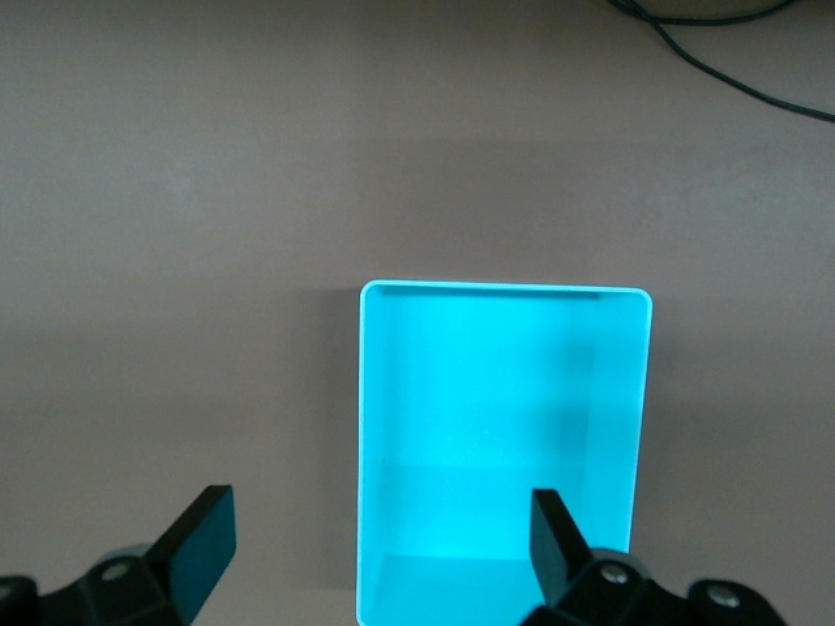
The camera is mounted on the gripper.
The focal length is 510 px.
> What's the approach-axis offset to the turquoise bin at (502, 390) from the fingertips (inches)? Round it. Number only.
14
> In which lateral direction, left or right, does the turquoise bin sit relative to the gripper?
right
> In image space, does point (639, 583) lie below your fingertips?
yes
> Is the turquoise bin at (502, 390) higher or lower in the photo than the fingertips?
higher
